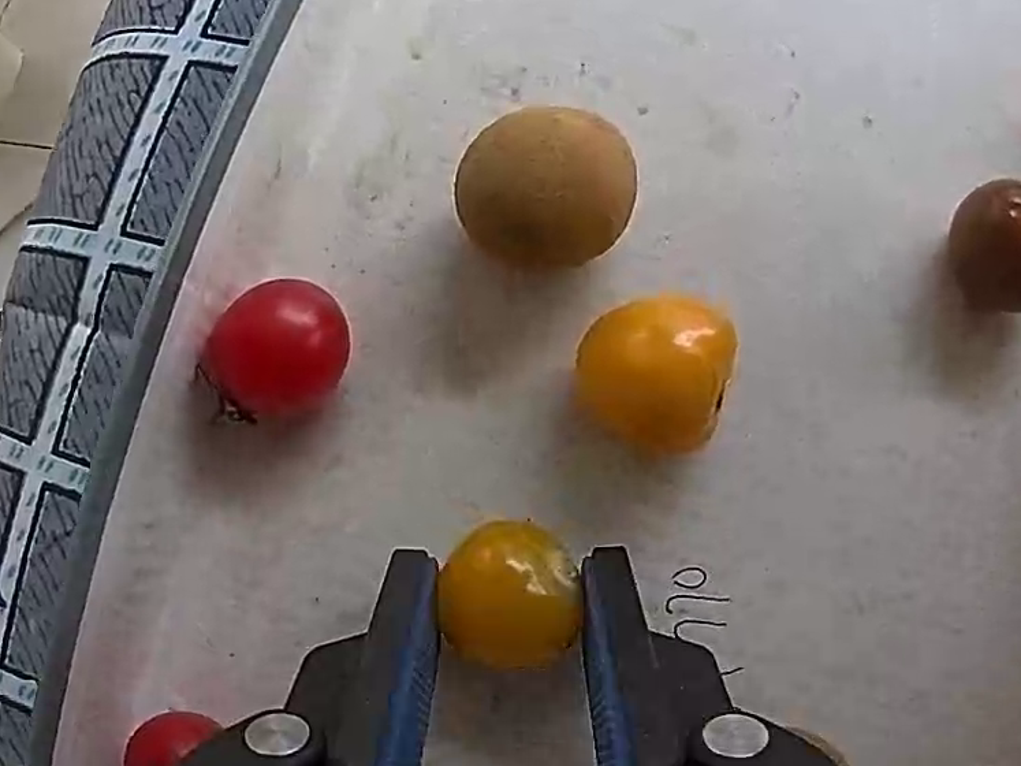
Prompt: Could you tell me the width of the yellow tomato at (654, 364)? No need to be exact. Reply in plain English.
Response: Maybe 0.02 m.

